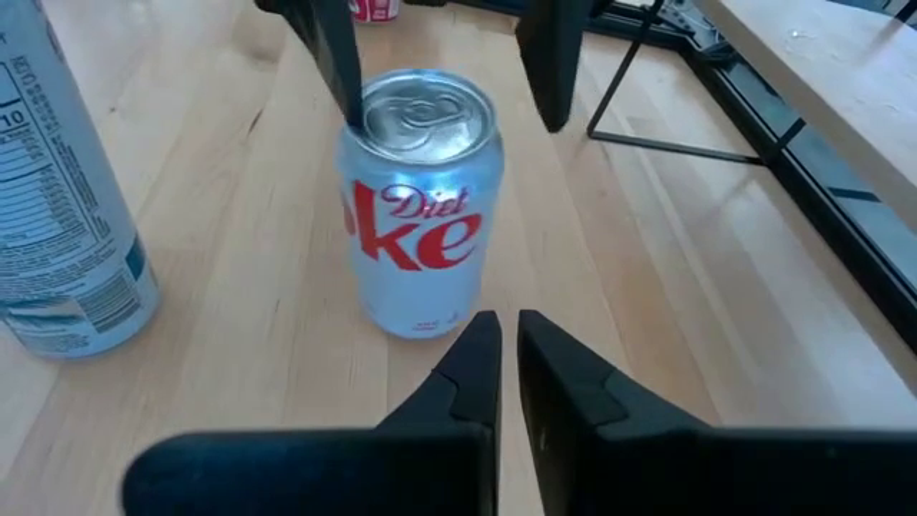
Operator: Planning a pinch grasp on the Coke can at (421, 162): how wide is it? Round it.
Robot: Roughly 0.06 m.
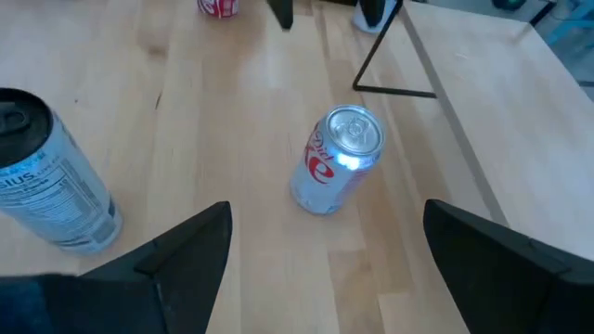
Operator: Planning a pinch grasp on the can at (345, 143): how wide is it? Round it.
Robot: Roughly 0.06 m.
